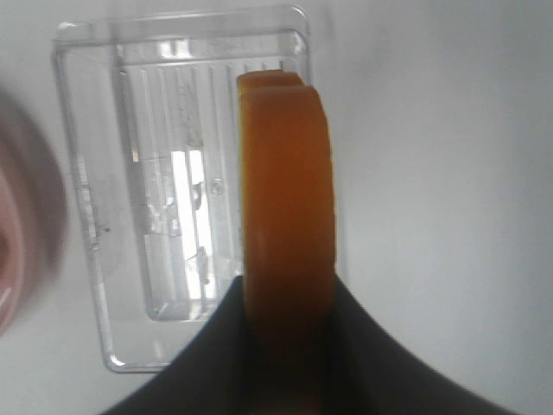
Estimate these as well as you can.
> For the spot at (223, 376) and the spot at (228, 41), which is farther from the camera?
spot at (228, 41)
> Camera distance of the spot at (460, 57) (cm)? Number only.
25.8
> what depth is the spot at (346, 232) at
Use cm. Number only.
28.3
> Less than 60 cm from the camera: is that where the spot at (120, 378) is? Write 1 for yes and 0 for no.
1
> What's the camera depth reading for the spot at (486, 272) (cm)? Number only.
28.1
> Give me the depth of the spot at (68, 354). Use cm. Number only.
31.4
